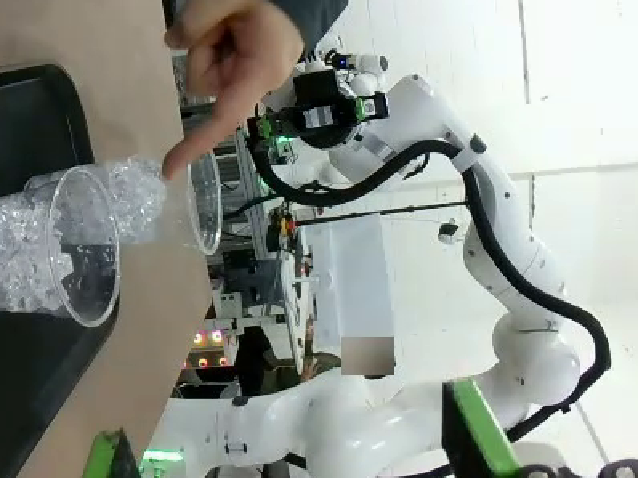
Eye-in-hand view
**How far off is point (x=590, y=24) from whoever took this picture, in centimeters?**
About 329.9 cm.

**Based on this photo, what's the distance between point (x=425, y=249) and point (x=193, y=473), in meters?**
About 2.844 m.

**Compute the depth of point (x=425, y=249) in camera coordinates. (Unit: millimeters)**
About 3573 mm.

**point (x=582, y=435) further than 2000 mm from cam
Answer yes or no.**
Yes.

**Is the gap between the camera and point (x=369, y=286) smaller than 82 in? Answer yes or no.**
No.

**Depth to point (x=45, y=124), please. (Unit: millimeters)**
About 465 mm.

